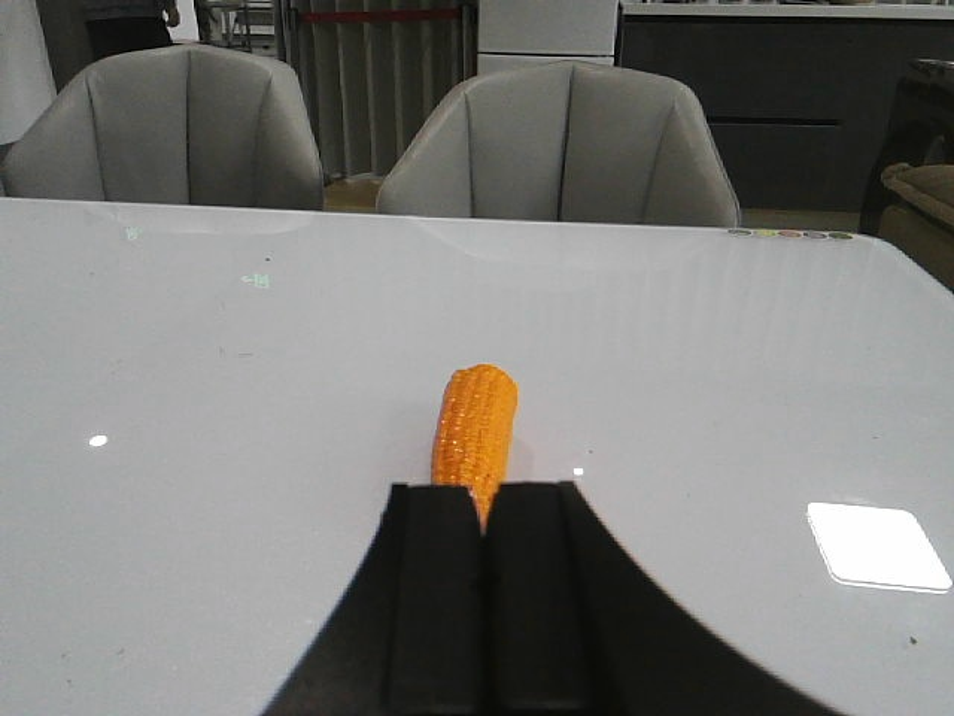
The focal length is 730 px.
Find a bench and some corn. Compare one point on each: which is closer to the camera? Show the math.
Bench: pixel (224, 448), depth ~ 45.8 cm
Corn: pixel (477, 427), depth ~ 41.0 cm
Depths: 41.0 < 45.8
Closer: corn
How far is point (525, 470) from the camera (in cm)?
44.1
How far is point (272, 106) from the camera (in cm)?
114.6
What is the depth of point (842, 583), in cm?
36.2
